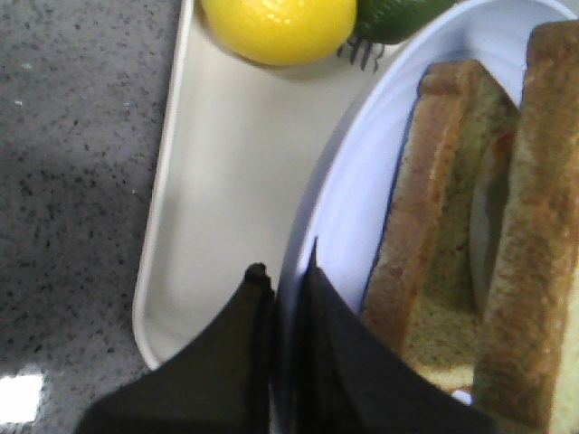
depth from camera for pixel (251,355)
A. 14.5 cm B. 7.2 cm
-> B
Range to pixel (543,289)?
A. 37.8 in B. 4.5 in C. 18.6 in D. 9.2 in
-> B
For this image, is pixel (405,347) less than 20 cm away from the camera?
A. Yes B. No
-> A
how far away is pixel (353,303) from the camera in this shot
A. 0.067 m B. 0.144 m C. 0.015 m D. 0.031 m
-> B
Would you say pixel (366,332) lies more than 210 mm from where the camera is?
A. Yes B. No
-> B
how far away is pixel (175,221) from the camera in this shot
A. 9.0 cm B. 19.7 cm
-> B
